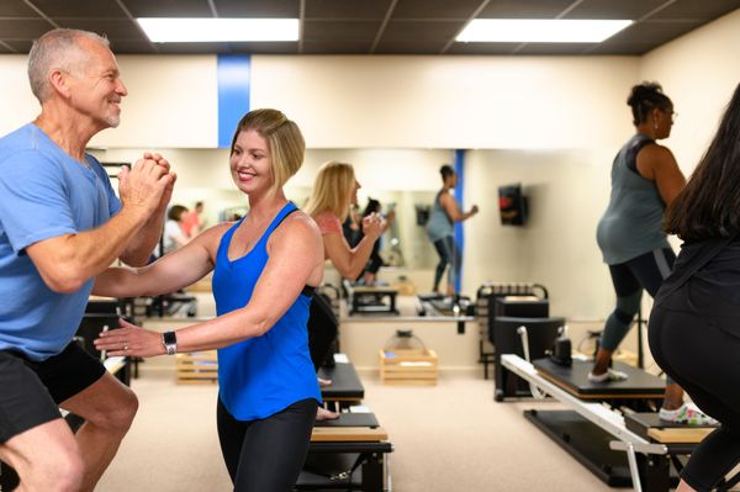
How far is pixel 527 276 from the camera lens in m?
7.52

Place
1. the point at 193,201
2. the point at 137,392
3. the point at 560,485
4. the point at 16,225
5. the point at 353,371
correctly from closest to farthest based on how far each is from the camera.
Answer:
the point at 16,225, the point at 560,485, the point at 353,371, the point at 137,392, the point at 193,201

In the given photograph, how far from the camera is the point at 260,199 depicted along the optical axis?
6.96 feet

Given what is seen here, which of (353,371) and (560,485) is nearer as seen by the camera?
(560,485)

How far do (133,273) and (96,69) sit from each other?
567 mm

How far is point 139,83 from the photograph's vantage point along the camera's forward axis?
671cm

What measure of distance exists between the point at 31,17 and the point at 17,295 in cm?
448

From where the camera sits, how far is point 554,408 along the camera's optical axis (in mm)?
5488

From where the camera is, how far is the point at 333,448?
11.2 feet

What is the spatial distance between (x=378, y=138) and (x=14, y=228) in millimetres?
5347

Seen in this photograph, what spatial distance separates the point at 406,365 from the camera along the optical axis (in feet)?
20.9

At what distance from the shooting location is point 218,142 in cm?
680

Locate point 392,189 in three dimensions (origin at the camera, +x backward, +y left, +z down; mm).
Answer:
(-7367, -216, -538)

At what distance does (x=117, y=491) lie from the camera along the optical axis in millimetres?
3691

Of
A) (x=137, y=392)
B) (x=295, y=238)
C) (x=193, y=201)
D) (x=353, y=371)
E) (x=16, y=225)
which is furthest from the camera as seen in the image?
(x=193, y=201)

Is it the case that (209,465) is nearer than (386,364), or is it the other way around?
(209,465)

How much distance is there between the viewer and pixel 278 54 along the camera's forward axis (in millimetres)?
6777

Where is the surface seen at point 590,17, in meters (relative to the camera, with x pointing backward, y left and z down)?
(-5.69, -1.61, -1.67)

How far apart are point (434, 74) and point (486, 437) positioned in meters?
3.41

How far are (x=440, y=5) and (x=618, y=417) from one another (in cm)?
298

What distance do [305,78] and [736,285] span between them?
5.32 meters

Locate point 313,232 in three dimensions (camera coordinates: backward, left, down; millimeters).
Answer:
(-2023, 146, -35)

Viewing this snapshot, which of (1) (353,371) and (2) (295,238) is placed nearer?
(2) (295,238)
